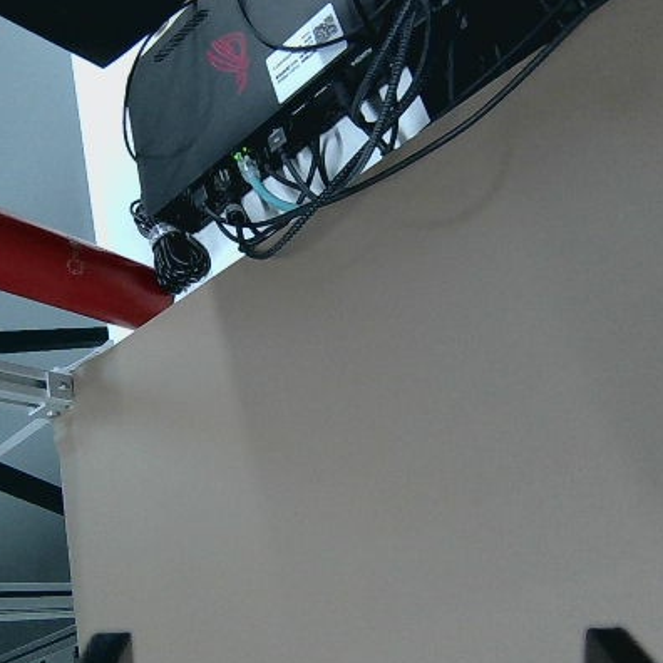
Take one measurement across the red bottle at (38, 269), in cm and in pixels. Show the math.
Real size: about 5.8 cm
Opposite edges: (28, 298), (54, 231)
Size in pixels = sqrt((54 - 28)^2 + (298 - 231)^2) = 72 px
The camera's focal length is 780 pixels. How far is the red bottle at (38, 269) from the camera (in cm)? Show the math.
Distance from the camera = focal length * real size / size in pixels = 780 * 5.8 / 72 = 62.8 cm
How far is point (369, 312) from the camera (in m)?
0.497
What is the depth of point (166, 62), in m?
0.668
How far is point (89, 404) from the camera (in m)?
0.673
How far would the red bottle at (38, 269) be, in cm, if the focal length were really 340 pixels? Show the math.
Distance from the camera = focal length * real size / size in pixels = 340 * 5.8 / 72 = 27.4 cm
